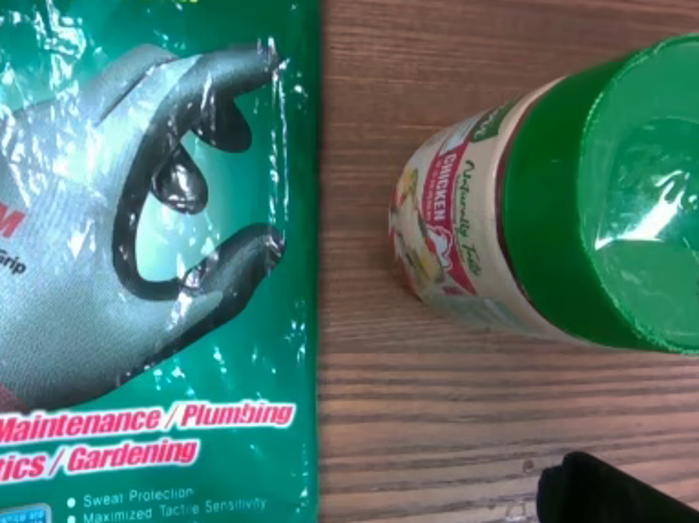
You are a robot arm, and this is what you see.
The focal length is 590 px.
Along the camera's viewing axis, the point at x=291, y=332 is 17 cm out.
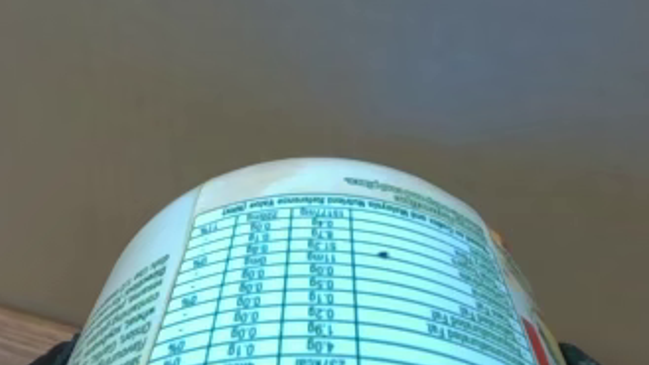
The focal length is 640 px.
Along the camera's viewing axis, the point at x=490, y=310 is 8 cm out.
